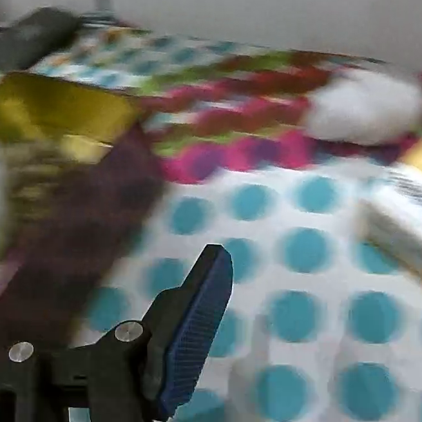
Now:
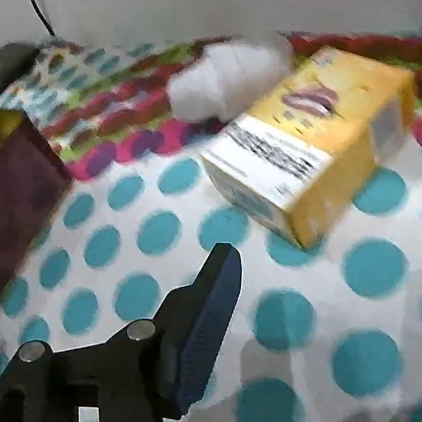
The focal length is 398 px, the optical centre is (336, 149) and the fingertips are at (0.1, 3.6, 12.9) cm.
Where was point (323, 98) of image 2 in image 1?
out of view
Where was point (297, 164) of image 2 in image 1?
out of view
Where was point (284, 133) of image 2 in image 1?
out of view
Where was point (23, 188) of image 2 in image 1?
[126, 186]
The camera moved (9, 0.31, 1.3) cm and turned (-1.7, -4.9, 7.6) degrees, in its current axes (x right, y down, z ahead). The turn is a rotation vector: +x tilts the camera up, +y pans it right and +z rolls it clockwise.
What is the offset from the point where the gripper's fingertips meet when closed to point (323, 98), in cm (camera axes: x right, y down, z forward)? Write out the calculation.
Same point in image 1: out of view, so can't triangulate
Estimated depth ≈ 16.6 cm
Right of the camera = (x − centre x) × depth ÷ focal length = (323 − 336) × 16.6 ÷ 398 = -0.5 cm
Down from the camera = (y − centre y) × depth ÷ focal length = (98 − 149) × 16.6 ÷ 398 = -2.1 cm
From the fingertips = (right, down, depth) − fingertips = (-0.5, -2.1, 16.6) − (0.1, 3.6, 12.9) = (-0.6, -5.7, 3.7) cm
Between the fingers? no
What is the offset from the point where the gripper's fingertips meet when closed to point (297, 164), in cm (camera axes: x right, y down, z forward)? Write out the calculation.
Same point in image 1: out of view, so can't triangulate
Estimated depth ≈ 14.2 cm
Right of the camera = (x − centre x) × depth ÷ focal length = (297 − 336) × 14.2 ÷ 398 = -1.4 cm
Down from the camera = (y − centre y) × depth ÷ focal length = (164 − 149) × 14.2 ÷ 398 = 0.5 cm
From the fingertips = (right, down, depth) − fingertips = (-1.4, 0.5, 14.2) − (0.1, 3.6, 12.9) = (-1.5, -3.1, 1.3) cm
Between the fingers? no
